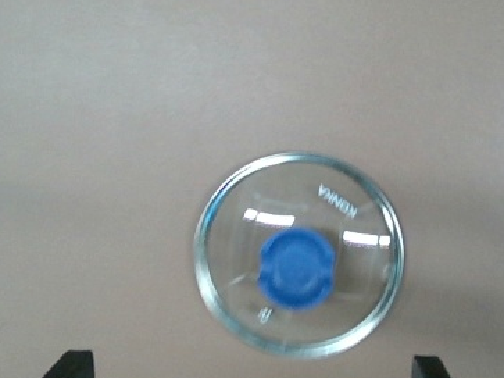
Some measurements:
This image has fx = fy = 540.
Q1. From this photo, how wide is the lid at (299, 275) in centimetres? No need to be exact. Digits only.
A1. 18

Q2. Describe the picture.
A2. A transparent round lid with a silvery rim and a blue knob lies on a plain beige surface, with two dark gripper tips at the bottom edge.

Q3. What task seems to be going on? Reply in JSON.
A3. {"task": "possibly reaching for a clear lid to pick it up"}

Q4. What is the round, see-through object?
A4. It is a clear pot lid with a metal rim and a blue knob.

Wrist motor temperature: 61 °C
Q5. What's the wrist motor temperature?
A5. The wrist motor temperature is 61 °C.

